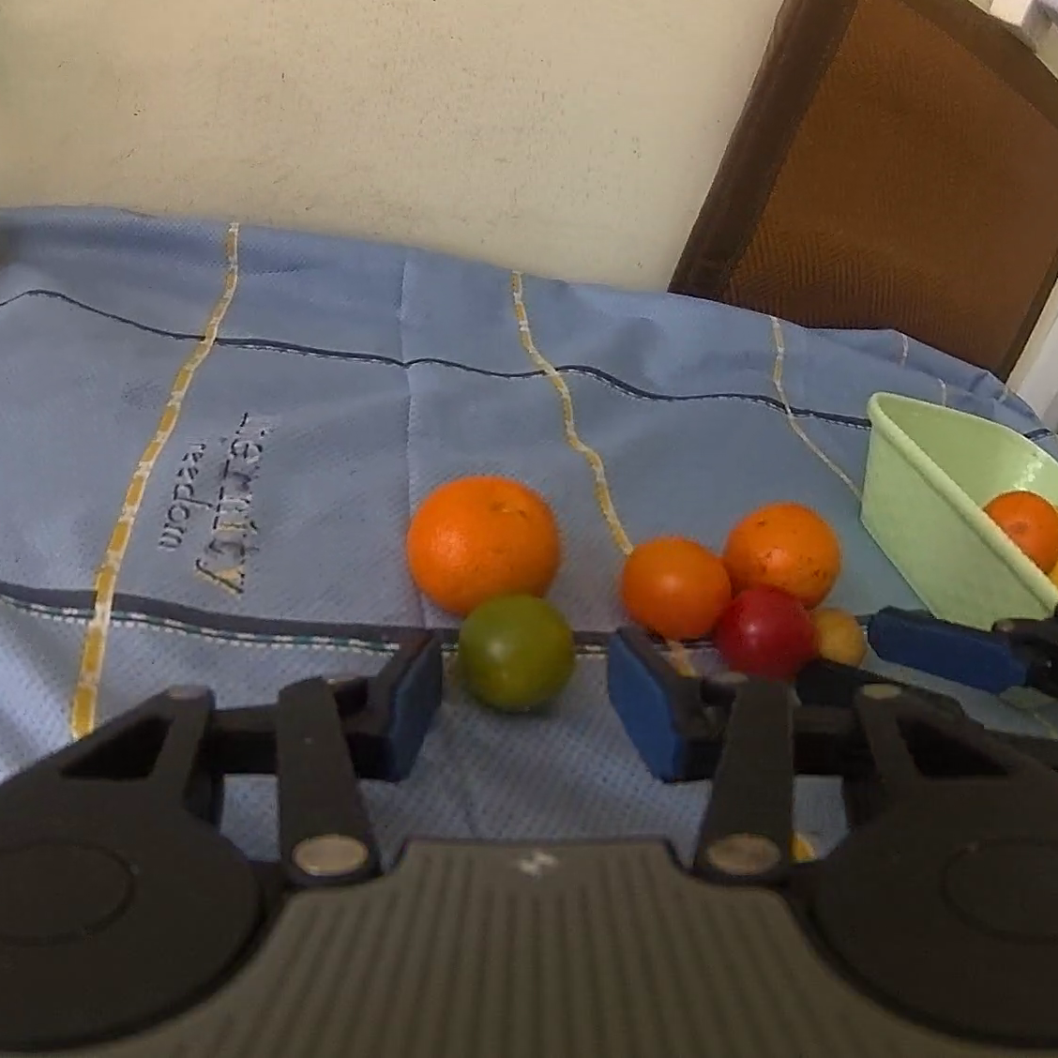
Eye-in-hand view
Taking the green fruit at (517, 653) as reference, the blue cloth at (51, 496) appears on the left side in the photo.
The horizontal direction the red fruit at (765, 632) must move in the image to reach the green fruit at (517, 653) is left.
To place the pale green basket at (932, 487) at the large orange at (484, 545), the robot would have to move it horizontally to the left in the image.
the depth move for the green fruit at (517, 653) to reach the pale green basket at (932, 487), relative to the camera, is farther
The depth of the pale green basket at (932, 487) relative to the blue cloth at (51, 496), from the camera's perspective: farther.
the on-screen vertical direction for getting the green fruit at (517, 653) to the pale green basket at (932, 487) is up
